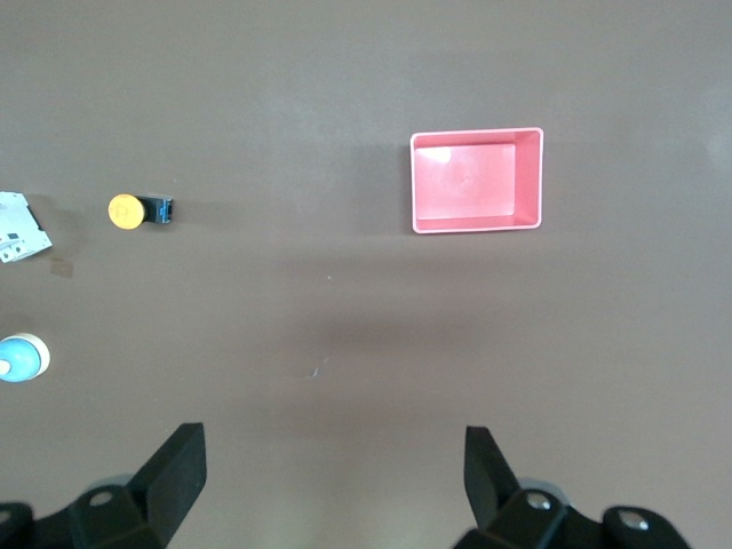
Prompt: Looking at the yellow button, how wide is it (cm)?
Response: 4.1 centimetres.

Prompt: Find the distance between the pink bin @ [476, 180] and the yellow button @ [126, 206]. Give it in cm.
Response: 41.1 centimetres.

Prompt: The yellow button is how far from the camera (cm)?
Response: 48.9 centimetres.

